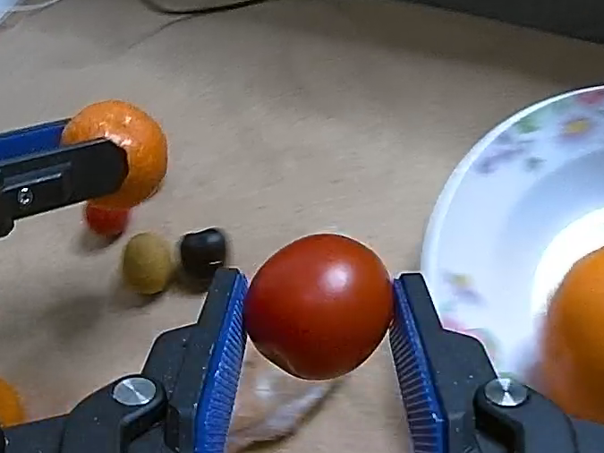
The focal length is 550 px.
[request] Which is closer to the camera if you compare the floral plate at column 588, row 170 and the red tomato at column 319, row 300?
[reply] The red tomato.
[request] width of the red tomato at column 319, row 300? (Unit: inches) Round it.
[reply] ~1 in.
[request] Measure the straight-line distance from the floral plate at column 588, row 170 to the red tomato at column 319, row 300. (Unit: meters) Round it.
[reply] ~0.16 m.
